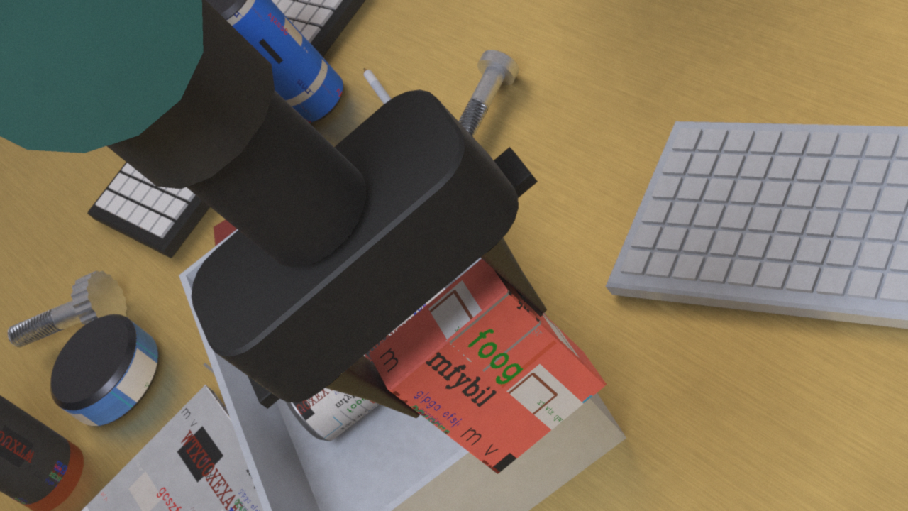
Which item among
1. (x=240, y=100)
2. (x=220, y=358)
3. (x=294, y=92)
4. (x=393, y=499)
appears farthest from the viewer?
(x=294, y=92)

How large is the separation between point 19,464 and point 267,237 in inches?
25.51

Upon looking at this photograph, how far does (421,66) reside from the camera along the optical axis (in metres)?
1.160

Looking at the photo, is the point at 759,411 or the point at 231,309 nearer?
the point at 231,309

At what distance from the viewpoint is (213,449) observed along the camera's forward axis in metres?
1.021

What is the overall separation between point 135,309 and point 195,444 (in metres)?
0.186

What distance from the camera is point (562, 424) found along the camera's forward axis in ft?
2.712

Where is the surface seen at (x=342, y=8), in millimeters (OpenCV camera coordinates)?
(-96, -212, 1240)

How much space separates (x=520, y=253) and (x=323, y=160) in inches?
20.32

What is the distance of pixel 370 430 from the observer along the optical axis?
0.962 m

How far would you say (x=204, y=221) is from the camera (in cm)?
119.6

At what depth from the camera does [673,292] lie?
880mm

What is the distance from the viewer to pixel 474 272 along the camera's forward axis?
0.563 meters

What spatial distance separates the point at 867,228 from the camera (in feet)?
2.723

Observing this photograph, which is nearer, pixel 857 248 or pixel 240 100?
pixel 240 100

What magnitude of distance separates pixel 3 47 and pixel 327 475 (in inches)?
24.15

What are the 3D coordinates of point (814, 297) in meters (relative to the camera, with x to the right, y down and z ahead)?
(0.205, 0.024, 0.823)
